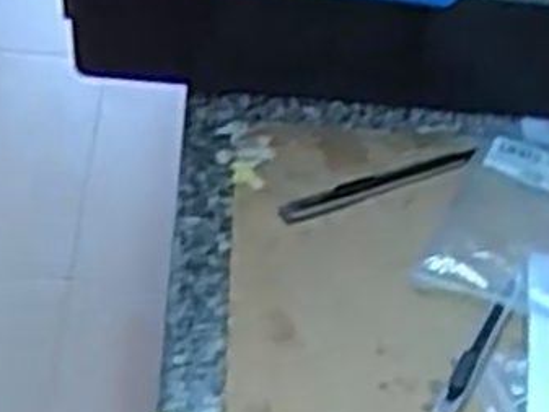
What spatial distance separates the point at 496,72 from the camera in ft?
2.407

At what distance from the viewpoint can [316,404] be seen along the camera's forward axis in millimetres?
537

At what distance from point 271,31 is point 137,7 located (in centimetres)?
8.0

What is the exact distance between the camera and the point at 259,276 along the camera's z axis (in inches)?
24.06

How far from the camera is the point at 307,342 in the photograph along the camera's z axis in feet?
1.873

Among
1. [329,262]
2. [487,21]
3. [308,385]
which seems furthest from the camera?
[487,21]

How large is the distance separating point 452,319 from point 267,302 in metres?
0.092

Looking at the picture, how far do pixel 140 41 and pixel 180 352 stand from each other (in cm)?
23.4

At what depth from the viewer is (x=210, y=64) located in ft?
2.412

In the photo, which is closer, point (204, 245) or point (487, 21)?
point (204, 245)

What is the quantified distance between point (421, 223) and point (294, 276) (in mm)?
83

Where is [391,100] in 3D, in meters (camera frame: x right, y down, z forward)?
(0.075, -0.067, 0.758)

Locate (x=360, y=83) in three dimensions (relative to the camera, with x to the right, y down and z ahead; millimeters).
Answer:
(54, -77, 747)

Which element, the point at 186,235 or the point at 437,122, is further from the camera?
the point at 437,122

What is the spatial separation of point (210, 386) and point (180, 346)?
3.0cm

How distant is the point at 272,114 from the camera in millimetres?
743

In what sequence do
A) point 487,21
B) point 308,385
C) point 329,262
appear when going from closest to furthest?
point 308,385
point 329,262
point 487,21

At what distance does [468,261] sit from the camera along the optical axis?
622 millimetres

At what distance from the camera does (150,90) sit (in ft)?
7.152

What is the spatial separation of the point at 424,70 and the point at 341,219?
0.439 feet

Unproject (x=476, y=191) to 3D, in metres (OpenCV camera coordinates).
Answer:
(0.117, -0.008, 0.681)

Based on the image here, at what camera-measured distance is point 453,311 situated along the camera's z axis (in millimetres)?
589

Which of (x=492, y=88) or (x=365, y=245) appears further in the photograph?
(x=492, y=88)
